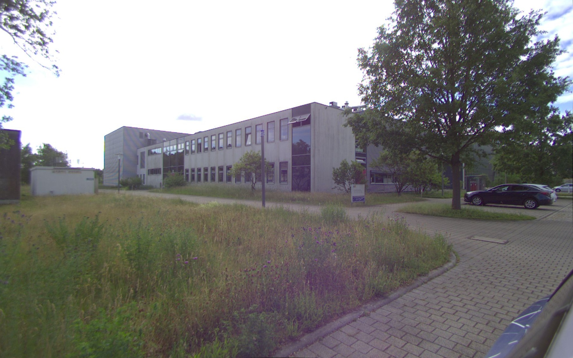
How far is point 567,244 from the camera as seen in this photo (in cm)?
741

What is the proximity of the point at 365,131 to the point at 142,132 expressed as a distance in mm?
58248

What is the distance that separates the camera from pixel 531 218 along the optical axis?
12.0 m

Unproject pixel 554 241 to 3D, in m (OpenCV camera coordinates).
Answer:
(7.16, 1.67, 7.81)

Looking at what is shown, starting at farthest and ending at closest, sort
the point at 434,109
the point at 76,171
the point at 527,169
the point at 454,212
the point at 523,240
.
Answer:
the point at 527,169 > the point at 76,171 > the point at 434,109 > the point at 454,212 > the point at 523,240

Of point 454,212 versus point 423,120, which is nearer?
point 454,212

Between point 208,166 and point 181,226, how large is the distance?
31773mm

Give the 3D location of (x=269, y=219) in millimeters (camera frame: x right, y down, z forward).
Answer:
(-416, 1327, 9409)

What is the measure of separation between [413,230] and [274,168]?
18922 mm

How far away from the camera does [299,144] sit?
91.4 feet

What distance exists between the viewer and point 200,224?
25.0 ft

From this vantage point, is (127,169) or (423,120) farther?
(127,169)

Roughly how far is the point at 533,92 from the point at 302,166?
61.3ft

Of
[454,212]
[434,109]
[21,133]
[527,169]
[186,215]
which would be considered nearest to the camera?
[186,215]

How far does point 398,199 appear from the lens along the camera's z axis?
20.4 m

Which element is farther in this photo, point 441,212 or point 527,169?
point 527,169

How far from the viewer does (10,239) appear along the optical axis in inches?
239

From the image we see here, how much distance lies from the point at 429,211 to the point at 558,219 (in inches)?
185

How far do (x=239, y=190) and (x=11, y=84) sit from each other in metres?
17.9

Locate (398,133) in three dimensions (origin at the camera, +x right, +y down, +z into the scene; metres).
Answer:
(5.11, -1.79, 13.09)

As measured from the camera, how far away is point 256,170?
82.6ft

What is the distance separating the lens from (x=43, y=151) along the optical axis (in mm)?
61716

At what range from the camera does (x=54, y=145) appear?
75753 millimetres
